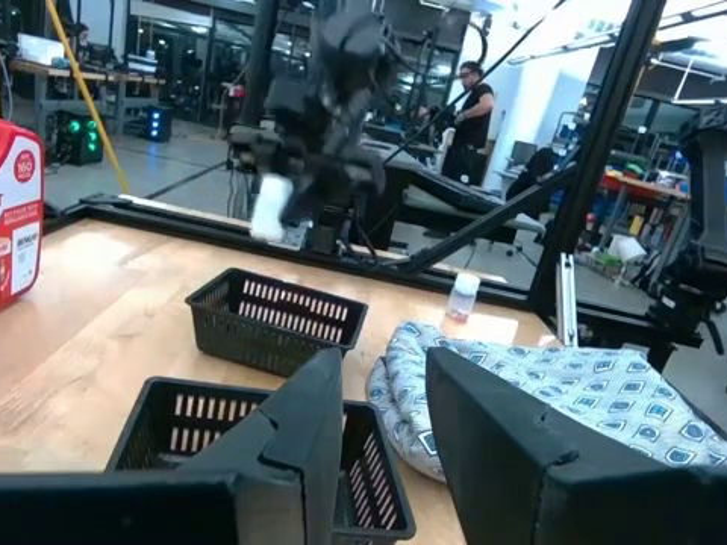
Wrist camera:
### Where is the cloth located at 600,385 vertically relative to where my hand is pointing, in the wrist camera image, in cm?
20.5 down

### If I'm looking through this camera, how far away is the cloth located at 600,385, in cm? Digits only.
47.4

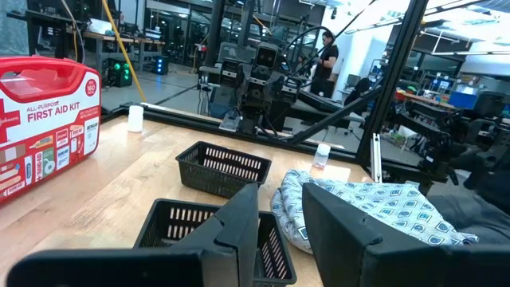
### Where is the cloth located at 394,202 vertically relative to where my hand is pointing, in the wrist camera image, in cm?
20.5 down

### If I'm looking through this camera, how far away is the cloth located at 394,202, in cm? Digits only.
47.4

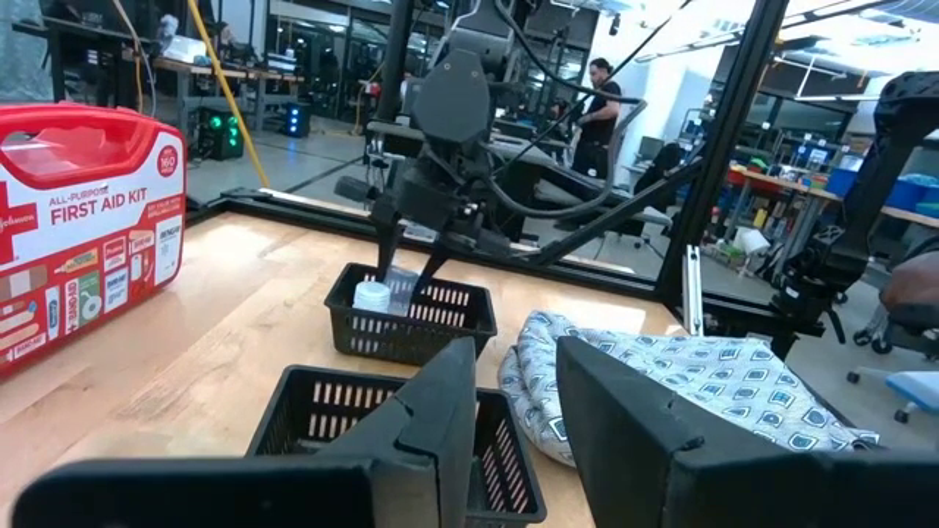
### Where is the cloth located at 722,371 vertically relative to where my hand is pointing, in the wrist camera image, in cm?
20.5 down

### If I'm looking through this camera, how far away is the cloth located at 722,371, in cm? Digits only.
47.7

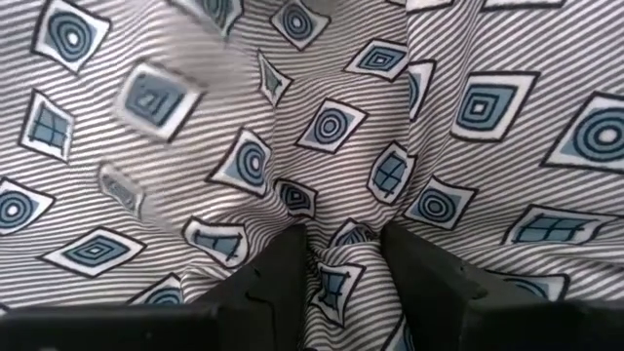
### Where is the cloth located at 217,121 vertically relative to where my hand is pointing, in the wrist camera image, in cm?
4.0 up

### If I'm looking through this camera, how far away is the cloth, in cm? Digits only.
9.3

